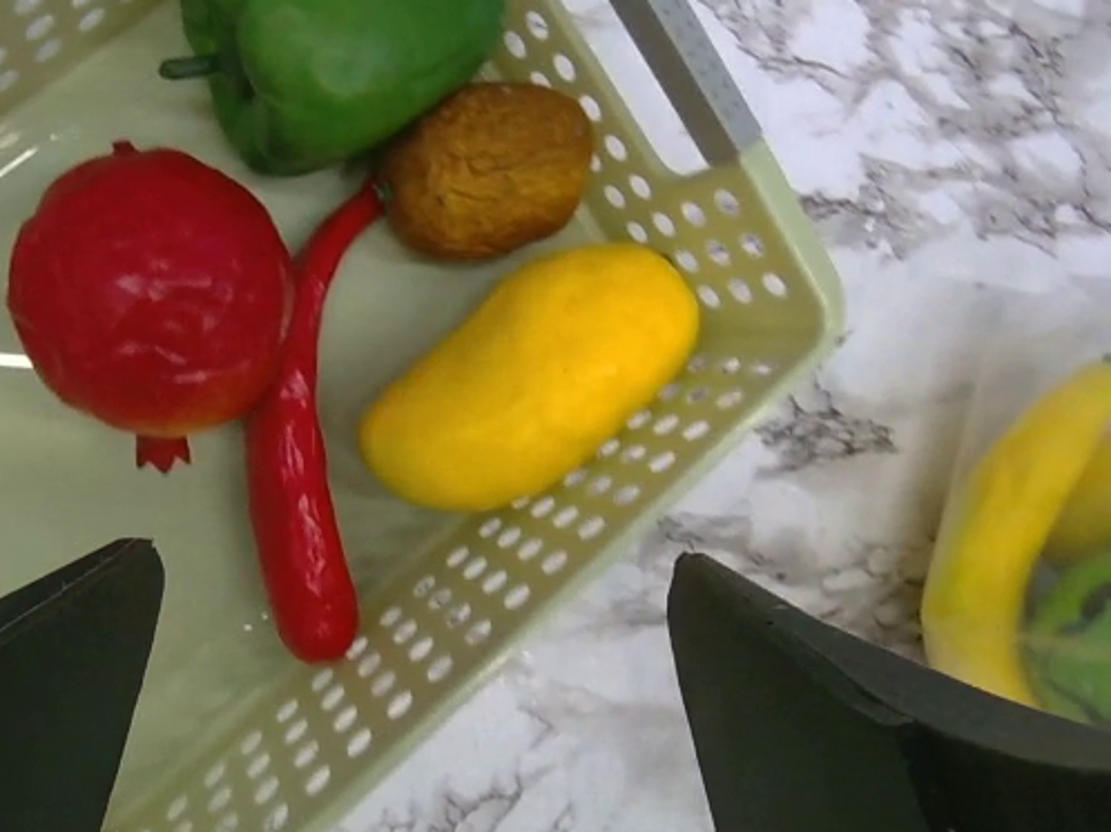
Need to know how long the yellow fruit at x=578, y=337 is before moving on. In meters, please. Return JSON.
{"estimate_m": 0.111}
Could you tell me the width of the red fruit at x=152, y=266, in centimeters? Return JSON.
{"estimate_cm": 6.9}
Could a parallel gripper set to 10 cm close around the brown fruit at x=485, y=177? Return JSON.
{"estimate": true}
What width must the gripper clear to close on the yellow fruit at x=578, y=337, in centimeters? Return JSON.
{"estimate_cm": 5.7}
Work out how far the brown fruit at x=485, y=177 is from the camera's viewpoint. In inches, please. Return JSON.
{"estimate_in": 10.1}
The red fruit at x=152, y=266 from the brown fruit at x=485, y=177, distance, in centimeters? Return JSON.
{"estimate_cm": 10.3}
